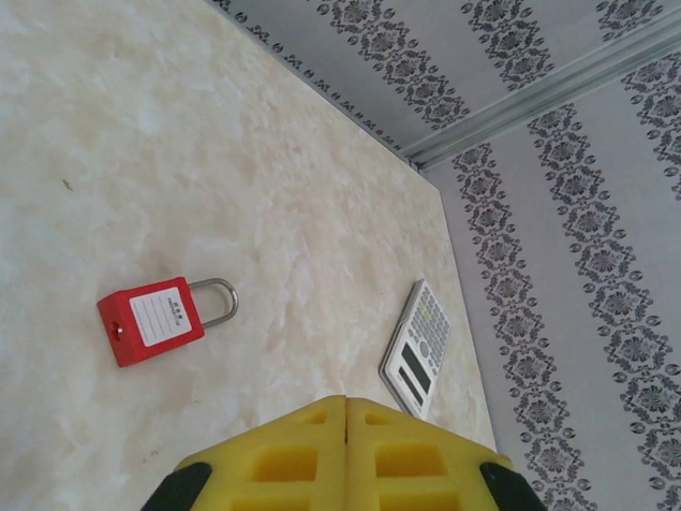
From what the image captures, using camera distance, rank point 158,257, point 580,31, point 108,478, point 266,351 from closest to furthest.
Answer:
point 108,478 → point 158,257 → point 266,351 → point 580,31

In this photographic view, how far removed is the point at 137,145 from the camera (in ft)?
0.92

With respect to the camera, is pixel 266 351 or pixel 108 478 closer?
pixel 108 478

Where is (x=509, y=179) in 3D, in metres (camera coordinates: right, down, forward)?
(0.273, -0.122, 0.678)

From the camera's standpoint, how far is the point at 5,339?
0.621ft

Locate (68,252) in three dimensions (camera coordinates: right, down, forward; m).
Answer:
(-0.145, -0.001, 0.223)

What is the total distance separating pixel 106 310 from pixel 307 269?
18.6cm

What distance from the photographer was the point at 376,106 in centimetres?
66.6

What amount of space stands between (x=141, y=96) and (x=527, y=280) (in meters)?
0.55

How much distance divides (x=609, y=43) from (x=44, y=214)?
27.87 inches

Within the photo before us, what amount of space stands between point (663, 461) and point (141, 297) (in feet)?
1.93

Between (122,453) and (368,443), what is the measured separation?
0.20 meters

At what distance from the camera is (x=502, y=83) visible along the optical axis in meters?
0.65

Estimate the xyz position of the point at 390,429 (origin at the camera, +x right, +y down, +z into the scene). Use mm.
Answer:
(9, 31, 74)

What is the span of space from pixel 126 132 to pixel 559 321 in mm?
570

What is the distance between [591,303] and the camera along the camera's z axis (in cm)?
56.7

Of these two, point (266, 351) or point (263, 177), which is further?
point (263, 177)

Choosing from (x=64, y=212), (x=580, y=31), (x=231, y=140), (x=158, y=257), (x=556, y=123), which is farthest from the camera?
(x=556, y=123)

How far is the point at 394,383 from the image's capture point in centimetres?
41.5

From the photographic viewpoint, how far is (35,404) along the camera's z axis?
0.19 m

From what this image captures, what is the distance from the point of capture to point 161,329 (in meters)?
0.23

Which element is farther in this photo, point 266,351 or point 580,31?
point 580,31

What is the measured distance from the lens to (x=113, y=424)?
212 millimetres
